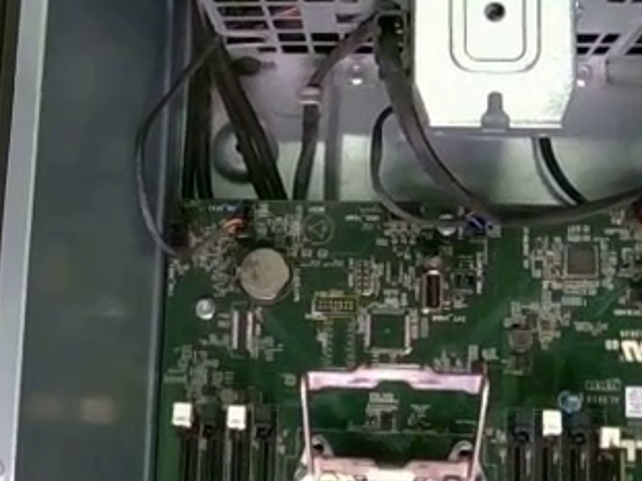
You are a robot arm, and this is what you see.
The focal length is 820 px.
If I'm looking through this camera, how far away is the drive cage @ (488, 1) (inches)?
Somewhere near 9.7 in.
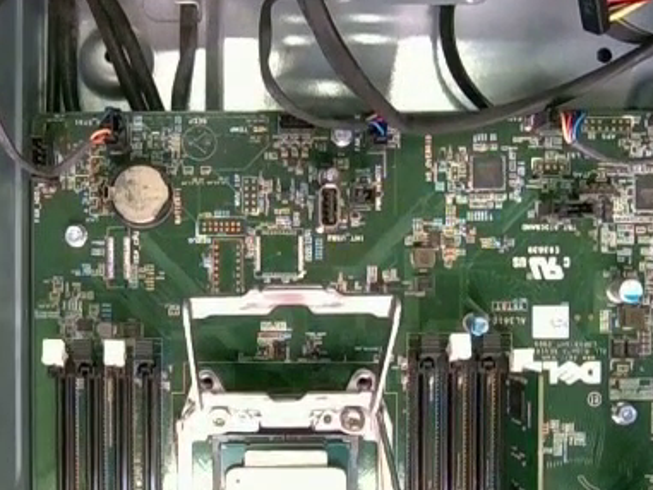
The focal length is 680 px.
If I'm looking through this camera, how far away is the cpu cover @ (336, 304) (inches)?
Somewhere near 9.4 in.
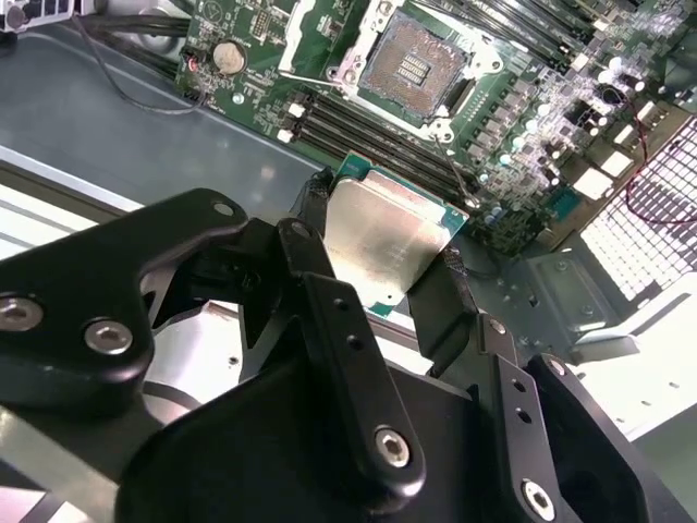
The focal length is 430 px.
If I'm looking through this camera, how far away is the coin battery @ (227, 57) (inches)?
Somewhere near 11.2 in.
